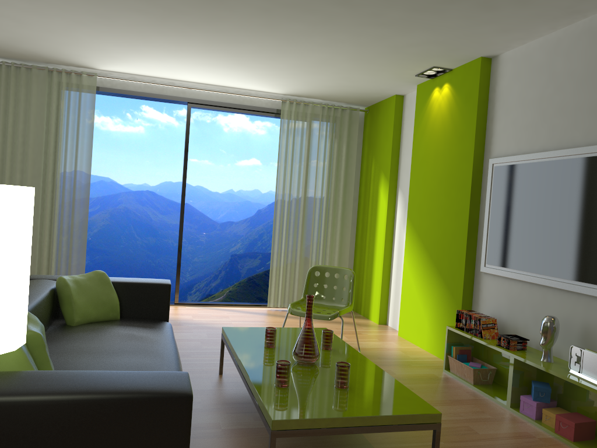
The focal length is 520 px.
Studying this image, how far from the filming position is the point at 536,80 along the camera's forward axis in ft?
12.6

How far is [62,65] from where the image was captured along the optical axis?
5645 millimetres

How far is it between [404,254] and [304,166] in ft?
5.81

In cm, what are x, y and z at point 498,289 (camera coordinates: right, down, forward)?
(158, 52, 410)

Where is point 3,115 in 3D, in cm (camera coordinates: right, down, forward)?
(-314, -116, 550)

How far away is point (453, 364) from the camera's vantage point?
13.6 feet

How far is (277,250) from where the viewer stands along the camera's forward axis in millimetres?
6354

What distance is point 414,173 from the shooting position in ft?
17.5

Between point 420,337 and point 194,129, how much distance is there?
28.7 feet

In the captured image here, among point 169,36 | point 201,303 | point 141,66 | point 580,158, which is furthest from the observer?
point 201,303

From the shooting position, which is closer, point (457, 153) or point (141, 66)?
point (457, 153)

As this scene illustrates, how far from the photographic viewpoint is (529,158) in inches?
150

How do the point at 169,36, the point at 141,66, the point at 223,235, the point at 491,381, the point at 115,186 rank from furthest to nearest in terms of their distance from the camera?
the point at 223,235 > the point at 115,186 > the point at 141,66 > the point at 169,36 > the point at 491,381

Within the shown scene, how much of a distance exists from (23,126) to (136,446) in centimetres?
497

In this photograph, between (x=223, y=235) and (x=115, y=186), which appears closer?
(x=115, y=186)

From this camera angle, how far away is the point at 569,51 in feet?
11.6

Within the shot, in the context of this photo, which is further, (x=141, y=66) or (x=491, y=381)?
(x=141, y=66)

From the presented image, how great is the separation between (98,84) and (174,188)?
637 cm

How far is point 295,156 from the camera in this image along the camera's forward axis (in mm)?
6406

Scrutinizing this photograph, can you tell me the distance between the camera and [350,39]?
4.14 meters

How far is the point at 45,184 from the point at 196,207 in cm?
666

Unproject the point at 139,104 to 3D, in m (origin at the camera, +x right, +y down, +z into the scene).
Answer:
(-3.64, -2.72, 11.80)

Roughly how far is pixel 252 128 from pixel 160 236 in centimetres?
338
